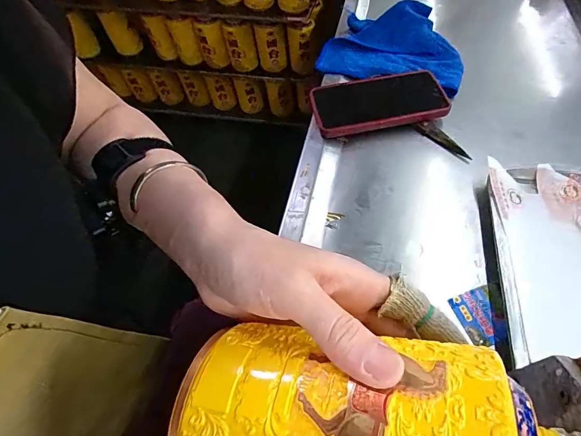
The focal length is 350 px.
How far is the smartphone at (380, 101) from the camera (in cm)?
44.6
